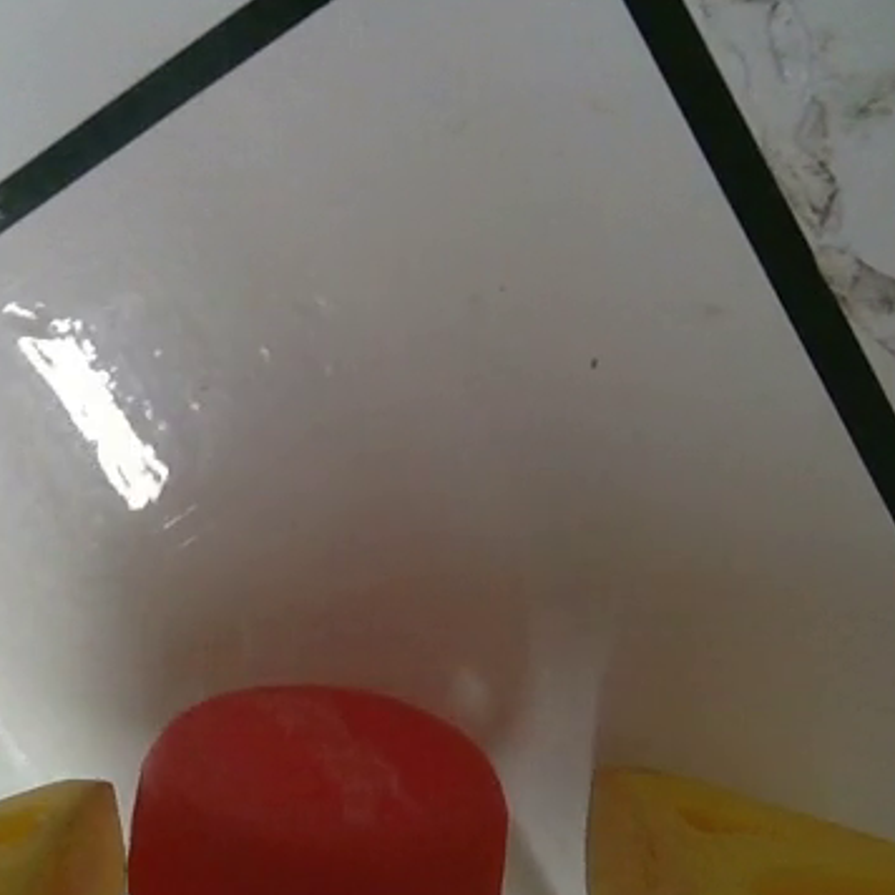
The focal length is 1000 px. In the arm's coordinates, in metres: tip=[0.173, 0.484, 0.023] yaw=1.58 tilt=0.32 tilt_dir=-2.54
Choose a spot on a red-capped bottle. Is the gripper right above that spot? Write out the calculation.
Red-capped bottle: pixel (318, 853)
Spot straight below the gripper: (350, 827)
Offset right in the picture ≈ 0.000 m
Offset up in the picture ≈ 0.007 m (as if seen from straight overhead; perspective puts the point's pixel below the landing spot)
Picture right, in the arm's axes = (cos(yaw), sin(yaw)) = (cos(1.58), sin(1.58)) = (-0.009, 1.000)
Picture up, in the arm's axes = (-sin(yaw), cos(yaw)) = (-1.000, -0.009)
Move = offset right * picture right + offset up * picture up = 0.000 * (-0.009, 1.000) + 0.007 * (-1.000, -0.009) = (-0.007, 0.000) m
Target = tip + move = (0.173, 0.484) + (-0.007, 0.000) = (0.166, 0.484) m
Length of the move = sqrt((-0.007)^2 + 0.000^2) = 0.007 m
Lined up (within 0.02 m)? 0.007 < 0.02, so yes
